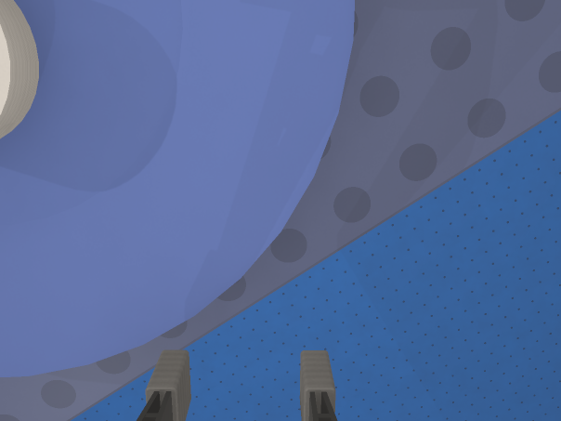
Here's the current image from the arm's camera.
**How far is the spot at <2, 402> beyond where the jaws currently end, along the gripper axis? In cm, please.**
roughly 3.3 centimeters

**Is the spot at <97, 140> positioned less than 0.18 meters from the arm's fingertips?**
yes

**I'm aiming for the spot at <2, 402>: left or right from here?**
left

